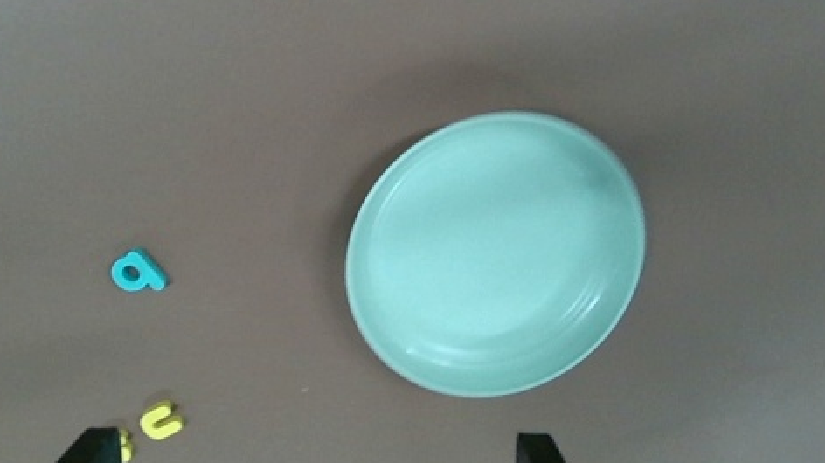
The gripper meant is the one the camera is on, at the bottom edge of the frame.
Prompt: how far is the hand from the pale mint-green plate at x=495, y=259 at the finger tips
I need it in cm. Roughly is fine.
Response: 31

